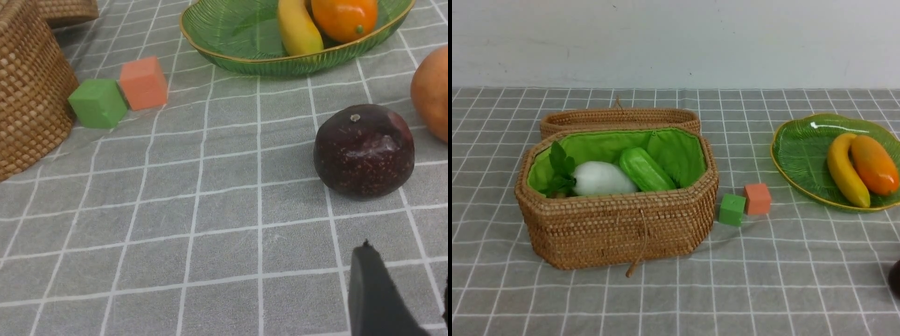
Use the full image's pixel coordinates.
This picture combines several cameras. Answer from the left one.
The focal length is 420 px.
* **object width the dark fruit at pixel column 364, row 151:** 2.4 inches
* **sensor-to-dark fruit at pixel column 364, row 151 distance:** 10.1 inches
